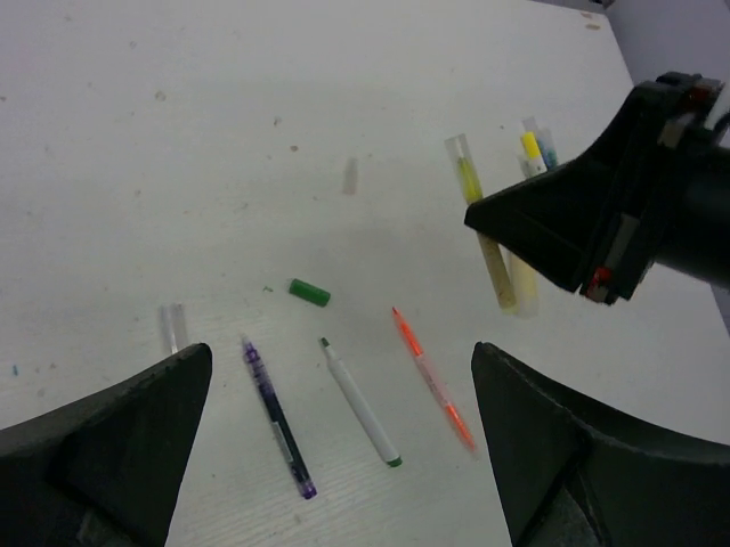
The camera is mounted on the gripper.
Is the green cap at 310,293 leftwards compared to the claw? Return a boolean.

True

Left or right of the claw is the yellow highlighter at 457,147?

Right

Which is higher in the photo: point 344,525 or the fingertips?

The fingertips

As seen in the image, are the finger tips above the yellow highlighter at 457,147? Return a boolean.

False

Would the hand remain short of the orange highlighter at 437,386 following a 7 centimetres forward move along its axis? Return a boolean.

True

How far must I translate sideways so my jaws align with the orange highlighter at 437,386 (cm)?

6.3 centimetres to the right

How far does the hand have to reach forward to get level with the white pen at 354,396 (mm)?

77 millimetres

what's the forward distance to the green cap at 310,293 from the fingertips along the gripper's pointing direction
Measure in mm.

138 millimetres

